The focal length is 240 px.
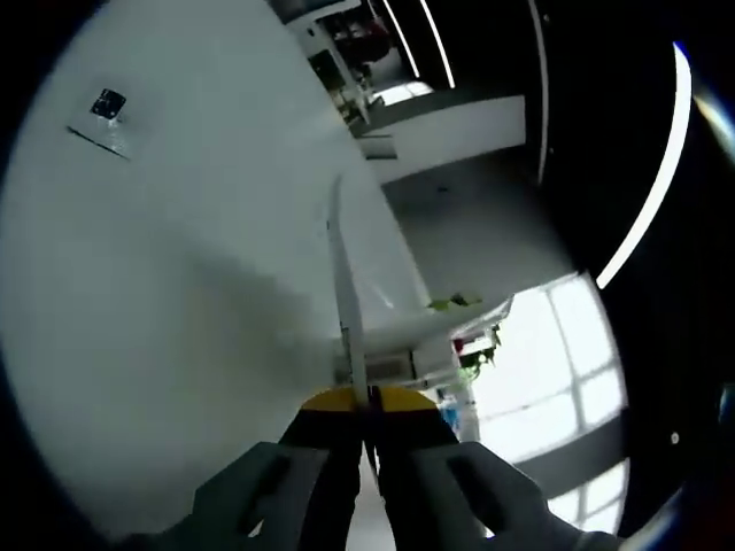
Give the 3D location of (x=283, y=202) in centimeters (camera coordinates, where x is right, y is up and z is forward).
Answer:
(-9.2, 7.6, 23.4)

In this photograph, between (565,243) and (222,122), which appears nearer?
(222,122)

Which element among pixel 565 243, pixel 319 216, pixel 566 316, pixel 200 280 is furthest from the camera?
pixel 565 243

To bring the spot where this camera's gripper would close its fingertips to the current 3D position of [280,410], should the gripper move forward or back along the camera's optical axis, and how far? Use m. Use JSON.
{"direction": "forward", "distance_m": 0.022}

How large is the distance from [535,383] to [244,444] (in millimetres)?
2665

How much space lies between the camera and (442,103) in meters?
2.093

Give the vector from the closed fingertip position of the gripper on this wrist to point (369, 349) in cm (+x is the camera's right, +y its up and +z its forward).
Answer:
(0.0, -1.8, 9.5)

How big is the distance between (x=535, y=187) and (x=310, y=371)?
12.140ft

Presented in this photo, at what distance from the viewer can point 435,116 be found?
2.105 meters

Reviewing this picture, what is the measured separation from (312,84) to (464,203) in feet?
9.601

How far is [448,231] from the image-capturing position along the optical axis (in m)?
2.912

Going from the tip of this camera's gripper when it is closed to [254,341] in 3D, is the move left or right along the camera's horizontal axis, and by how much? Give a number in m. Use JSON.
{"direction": "left", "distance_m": 0.077}

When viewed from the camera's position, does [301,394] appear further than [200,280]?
Yes

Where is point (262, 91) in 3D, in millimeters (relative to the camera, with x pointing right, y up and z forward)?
(-146, 245, 230)

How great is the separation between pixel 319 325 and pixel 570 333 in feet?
9.238

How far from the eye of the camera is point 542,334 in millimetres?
2067

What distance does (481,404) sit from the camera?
2010 millimetres

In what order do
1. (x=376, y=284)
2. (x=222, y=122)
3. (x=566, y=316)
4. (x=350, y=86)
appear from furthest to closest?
1. (x=566, y=316)
2. (x=350, y=86)
3. (x=376, y=284)
4. (x=222, y=122)

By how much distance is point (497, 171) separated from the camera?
9.982ft

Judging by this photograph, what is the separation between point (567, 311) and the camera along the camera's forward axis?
2032 mm

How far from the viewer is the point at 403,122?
7.078 ft

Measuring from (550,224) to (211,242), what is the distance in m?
3.389

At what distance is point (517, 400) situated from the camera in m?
1.879

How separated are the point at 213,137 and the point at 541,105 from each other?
121.51 inches

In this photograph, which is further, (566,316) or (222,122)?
(566,316)

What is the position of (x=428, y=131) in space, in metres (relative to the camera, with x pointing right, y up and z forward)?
(0.617, 1.561, 2.262)

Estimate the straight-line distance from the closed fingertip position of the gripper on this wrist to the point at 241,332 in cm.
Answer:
8.5
